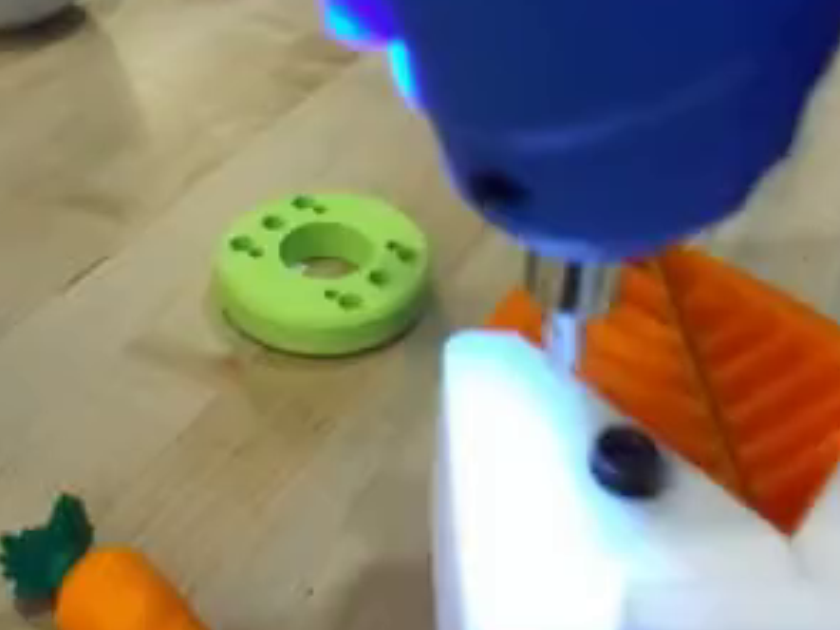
(1) For a 12 cm opening, is the green disc at (320, 255) narrow enough?
Solution: Yes.
(2) From this vantage point, how far off is the green disc at (320, 255)? Round it. Tell me briefly.
Solution: Close to 44 cm.
